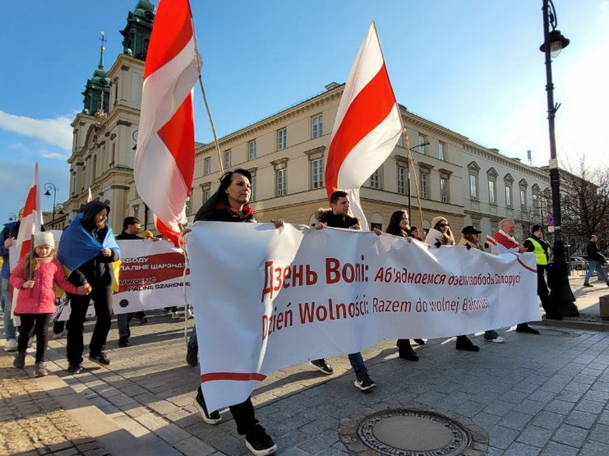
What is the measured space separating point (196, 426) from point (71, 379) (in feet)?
7.73

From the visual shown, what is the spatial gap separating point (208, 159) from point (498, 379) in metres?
44.7

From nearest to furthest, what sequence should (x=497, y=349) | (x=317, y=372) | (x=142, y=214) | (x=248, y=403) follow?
(x=248, y=403) < (x=317, y=372) < (x=497, y=349) < (x=142, y=214)

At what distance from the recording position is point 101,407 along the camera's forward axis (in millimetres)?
4047

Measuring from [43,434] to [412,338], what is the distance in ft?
11.3

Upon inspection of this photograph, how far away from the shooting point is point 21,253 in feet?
20.0

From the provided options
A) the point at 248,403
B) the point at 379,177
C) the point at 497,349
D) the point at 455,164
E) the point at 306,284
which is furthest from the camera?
the point at 455,164

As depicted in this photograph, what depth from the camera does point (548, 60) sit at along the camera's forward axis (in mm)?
9850

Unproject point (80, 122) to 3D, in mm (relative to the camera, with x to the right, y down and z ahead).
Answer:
(-39777, -18952, 75298)

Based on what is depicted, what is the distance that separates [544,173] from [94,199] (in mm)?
61165

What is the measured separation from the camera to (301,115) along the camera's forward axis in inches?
1442

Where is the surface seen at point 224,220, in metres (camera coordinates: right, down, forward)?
(-0.64, -0.07, 3.39)

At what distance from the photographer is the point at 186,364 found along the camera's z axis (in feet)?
17.8

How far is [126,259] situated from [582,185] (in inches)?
1325

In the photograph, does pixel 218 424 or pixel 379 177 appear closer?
pixel 218 424

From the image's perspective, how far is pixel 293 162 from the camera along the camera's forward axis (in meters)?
36.5

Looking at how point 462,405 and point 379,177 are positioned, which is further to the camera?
point 379,177

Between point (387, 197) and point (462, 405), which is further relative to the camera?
point (387, 197)

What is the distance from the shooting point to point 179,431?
134 inches

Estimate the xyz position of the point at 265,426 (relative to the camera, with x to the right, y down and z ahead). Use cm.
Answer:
(-31, 164, 344)

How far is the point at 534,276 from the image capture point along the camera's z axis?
6652 millimetres

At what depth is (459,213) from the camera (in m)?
40.8

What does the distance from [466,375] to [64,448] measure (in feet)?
12.9
